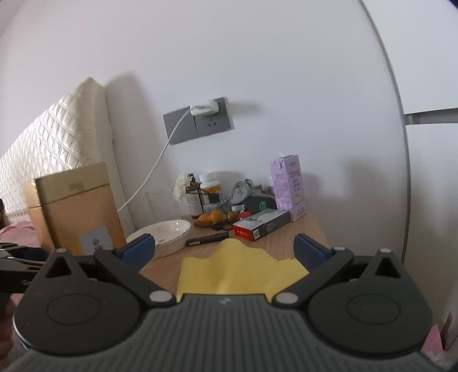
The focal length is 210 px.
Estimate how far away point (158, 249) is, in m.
0.333
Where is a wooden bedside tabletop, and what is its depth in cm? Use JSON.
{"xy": [280, 245], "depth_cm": 29.9}
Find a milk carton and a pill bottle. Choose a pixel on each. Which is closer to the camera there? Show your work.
Milk carton: at (287, 186), depth ≈ 36.6 cm
Pill bottle: at (210, 183), depth ≈ 50.5 cm
Comparison: 36.6 < 50.5
Closer to the camera: milk carton
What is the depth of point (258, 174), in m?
0.518
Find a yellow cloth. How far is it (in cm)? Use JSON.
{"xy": [237, 271], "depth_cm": 20.4}
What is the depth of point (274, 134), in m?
0.484
